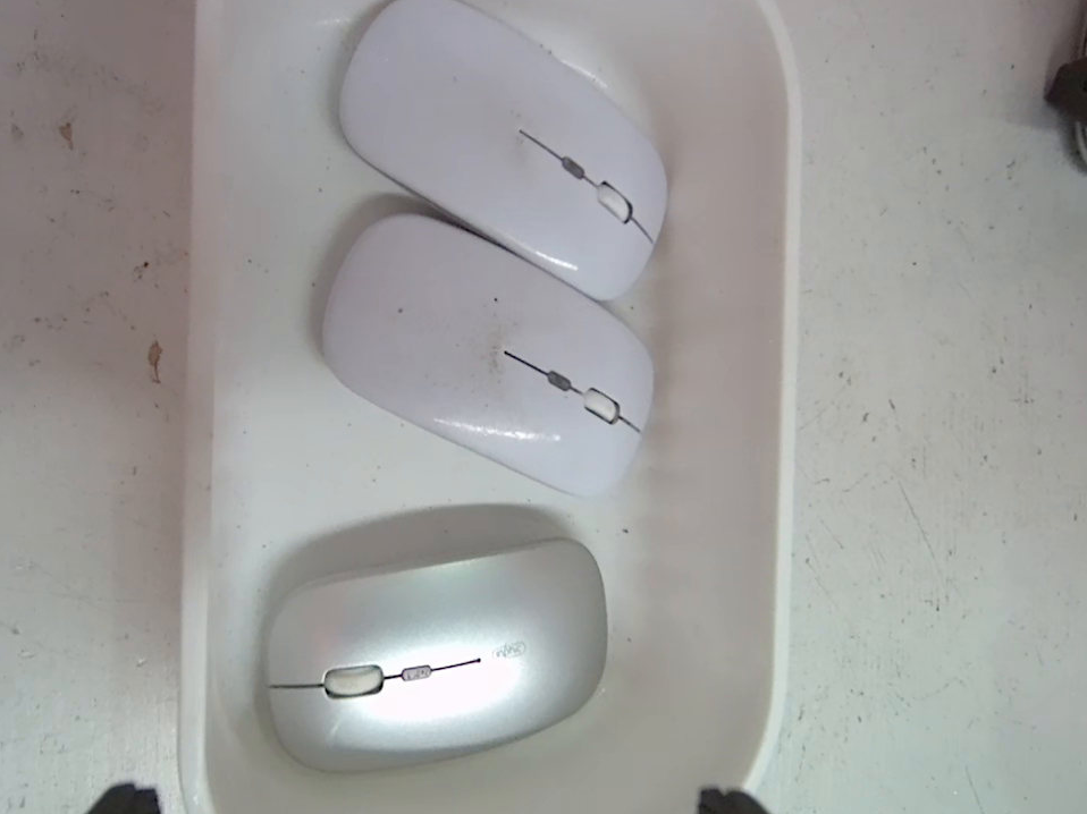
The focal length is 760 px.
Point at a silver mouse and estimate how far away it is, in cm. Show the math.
Location: (418, 663)
Edge pixels: (267, 688), (606, 630)
Size in the image = √((606 - 267)² + (688 - 630)²) = 344 px
Physical size ≈ 10.7 cm
Depth = focal length · physical size / size in the image = 760 · 10.7 / 344 = 23.6 cm
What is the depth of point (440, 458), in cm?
24.8
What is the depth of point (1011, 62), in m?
0.334
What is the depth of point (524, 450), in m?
0.231
